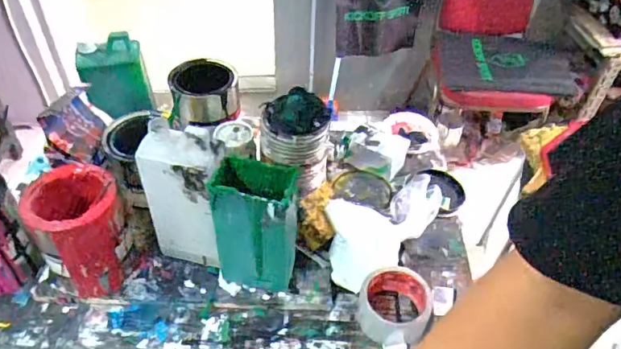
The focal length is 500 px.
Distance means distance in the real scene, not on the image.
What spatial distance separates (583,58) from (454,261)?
1.33m

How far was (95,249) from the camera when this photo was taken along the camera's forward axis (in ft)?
2.01

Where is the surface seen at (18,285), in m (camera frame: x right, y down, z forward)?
(-0.408, 0.156, 0.688)

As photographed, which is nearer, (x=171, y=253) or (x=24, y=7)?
(x=171, y=253)

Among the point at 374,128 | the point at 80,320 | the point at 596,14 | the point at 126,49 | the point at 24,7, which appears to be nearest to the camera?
the point at 80,320

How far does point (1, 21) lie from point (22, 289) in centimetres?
158.8

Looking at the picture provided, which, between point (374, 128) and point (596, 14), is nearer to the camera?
point (374, 128)

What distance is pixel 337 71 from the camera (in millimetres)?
2242

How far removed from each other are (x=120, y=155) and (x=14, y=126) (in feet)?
5.90

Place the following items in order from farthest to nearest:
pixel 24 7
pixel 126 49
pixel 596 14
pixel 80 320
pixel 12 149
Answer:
pixel 12 149 > pixel 24 7 > pixel 596 14 > pixel 126 49 > pixel 80 320

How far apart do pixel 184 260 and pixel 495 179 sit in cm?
157.2

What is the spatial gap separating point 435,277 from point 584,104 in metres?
1.44

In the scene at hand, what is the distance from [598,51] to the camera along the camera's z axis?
1730 mm

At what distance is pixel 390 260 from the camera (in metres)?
0.69

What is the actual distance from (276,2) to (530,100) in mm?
1160

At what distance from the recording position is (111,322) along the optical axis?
2.142ft

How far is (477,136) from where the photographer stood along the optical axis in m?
2.04

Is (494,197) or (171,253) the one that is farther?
(494,197)

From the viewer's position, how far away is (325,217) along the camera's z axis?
0.71 m

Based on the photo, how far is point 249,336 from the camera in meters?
0.64

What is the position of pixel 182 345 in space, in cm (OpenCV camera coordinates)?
(-16.3, 21.7, 62.7)

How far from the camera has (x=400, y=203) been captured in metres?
0.77

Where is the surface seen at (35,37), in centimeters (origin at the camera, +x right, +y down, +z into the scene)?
(-110.0, -55.0, 198.0)
